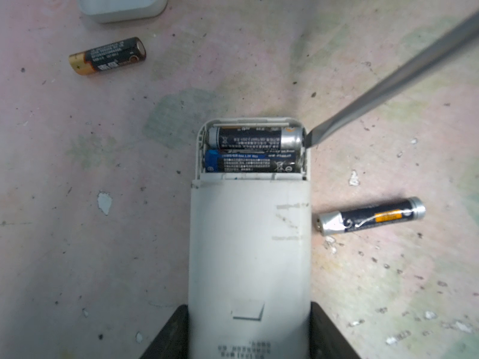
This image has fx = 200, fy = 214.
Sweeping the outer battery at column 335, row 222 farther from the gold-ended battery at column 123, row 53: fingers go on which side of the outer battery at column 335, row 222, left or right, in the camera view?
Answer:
Left.
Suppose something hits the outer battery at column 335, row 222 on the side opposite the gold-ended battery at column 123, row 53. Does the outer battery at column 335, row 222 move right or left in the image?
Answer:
Left.
